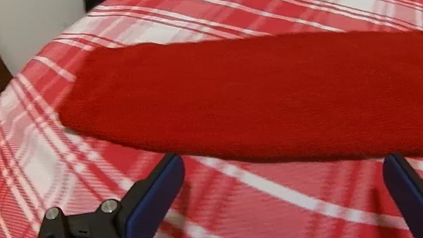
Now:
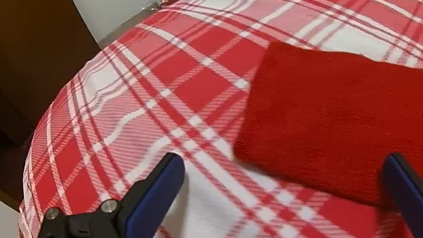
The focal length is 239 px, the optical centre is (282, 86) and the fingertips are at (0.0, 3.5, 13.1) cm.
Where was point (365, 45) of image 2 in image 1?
[164, 34]
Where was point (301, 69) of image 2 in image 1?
[105, 62]
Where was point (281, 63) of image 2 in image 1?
[96, 61]
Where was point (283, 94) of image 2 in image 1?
[89, 81]
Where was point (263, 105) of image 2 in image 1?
[77, 91]
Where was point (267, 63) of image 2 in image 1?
[87, 63]
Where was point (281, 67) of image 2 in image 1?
[95, 63]
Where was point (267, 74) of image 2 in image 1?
[85, 70]
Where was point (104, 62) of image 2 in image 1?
[10, 91]
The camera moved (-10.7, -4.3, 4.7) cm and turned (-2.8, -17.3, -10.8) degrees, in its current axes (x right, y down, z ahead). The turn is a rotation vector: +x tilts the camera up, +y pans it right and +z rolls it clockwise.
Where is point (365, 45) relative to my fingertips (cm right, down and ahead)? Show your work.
Match in image 1: (164, 34)
Lens distortion: too large to triangulate
Depth: about 18.4 cm
Right of the camera: about 6.8 cm
Down from the camera: about -3.3 cm
Offset = (right, down, depth) - fingertips = (6.8, -3.3, 18.4) - (0.0, 3.5, 13.1) = (6.8, -6.8, 5.3) cm
Is that point where the fingertips would close? no
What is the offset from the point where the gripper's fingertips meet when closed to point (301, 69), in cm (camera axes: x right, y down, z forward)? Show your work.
Match in image 1: (105, 62)
Lens distortion: too large to triangulate
Depth: about 15.9 cm
Right of the camera = (x - centre x) * depth / focal length = (301 - 282) * 15.9 / 239 = 1.3 cm
Down from the camera = (y - centre y) * depth / focal length = (69 - 86) * 15.9 / 239 = -1.1 cm
Offset = (right, down, depth) - fingertips = (1.3, -1.1, 15.9) - (0.0, 3.5, 13.1) = (1.3, -4.6, 2.8) cm
Is that point where the fingertips would close? no
